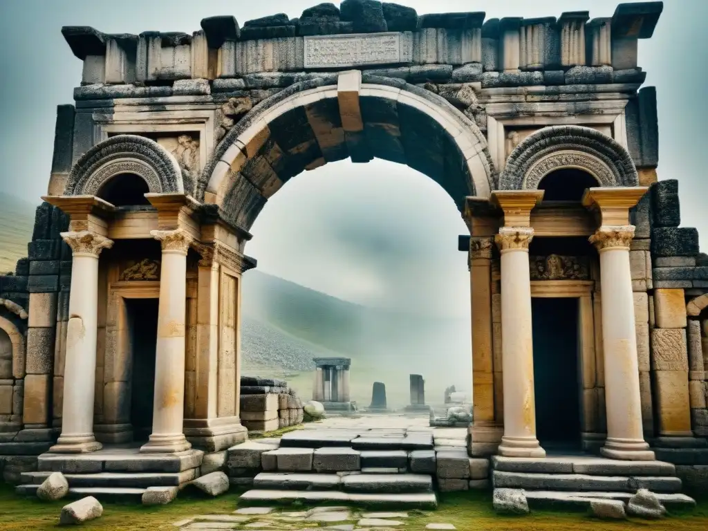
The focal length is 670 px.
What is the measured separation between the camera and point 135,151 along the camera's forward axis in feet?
37.4

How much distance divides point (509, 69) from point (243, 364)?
48.7 metres

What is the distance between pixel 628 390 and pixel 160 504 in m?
7.03

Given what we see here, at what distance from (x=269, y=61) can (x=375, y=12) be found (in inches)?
82.5

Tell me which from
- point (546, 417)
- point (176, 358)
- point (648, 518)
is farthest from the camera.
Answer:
point (546, 417)

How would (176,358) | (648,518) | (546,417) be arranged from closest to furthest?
(648,518) → (176,358) → (546,417)

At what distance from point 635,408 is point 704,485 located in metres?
1.55

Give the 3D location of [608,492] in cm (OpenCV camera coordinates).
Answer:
(353, 315, 928)

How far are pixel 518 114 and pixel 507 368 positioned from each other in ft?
14.3

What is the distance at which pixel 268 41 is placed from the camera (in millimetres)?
12281

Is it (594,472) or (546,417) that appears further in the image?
(546,417)

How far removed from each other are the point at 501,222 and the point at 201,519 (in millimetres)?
6430

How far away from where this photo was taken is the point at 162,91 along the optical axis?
40.0 ft

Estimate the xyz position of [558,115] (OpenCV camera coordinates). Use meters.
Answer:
(3.48, -2.56, 11.42)

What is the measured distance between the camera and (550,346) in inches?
514

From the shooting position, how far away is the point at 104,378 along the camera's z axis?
1172 cm

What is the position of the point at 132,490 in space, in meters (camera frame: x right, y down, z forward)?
(-3.18, 3.23, 9.62)

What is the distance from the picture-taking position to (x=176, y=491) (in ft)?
32.2

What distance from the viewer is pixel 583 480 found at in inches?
369

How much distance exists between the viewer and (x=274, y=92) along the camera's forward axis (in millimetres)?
12141

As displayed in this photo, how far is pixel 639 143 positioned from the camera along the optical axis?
37.0ft

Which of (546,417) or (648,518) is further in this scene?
(546,417)
